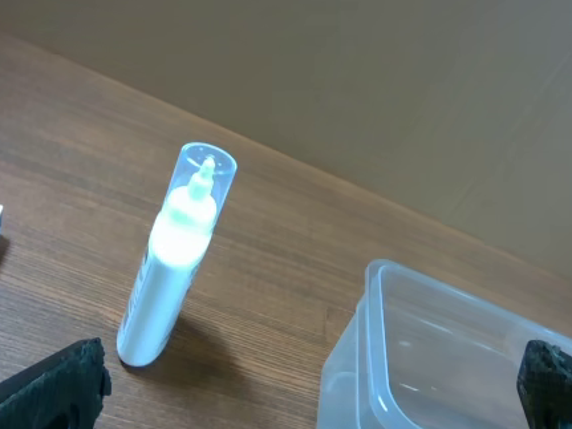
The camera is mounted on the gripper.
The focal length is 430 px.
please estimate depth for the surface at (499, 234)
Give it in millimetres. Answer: I'd estimate 640mm.
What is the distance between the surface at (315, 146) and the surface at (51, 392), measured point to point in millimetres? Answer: Roughly 541mm.
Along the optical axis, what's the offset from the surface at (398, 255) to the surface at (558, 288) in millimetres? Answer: The surface at (558, 288) is 113mm farther back.
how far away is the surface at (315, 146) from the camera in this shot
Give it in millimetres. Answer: About 599mm.
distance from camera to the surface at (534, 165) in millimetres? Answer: 576mm.
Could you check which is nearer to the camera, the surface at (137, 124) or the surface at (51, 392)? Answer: The surface at (51, 392), it seems.
